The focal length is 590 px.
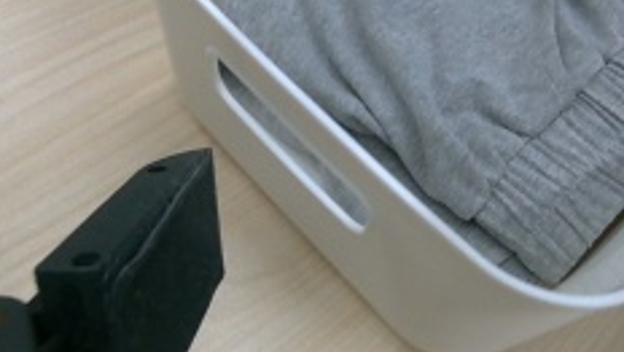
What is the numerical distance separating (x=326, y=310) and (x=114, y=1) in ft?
0.586

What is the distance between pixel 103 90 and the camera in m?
0.261

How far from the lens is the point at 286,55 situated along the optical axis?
0.235 meters

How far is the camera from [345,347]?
216 mm

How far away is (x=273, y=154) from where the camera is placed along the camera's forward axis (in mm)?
199

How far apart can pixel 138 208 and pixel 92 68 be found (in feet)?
0.677

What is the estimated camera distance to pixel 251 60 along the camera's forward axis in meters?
0.160

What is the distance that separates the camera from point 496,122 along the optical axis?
0.740 ft

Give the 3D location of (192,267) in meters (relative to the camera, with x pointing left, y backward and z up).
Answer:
(0.017, -0.089, -0.013)

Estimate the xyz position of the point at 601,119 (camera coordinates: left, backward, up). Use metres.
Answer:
(-0.112, -0.215, 0.022)

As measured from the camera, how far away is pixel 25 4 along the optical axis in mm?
281

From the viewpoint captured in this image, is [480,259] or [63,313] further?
[480,259]

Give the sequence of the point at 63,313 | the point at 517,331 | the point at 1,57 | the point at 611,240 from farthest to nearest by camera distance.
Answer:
the point at 1,57
the point at 611,240
the point at 517,331
the point at 63,313

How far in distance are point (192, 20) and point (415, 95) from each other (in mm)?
90

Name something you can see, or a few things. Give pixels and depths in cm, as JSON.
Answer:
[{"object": "grey garment", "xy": [458, 47], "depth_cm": 23.9}, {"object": "tub", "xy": [208, 36], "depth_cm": 17.7}]

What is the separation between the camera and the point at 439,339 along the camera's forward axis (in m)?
0.187

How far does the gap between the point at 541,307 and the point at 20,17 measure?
25.5cm
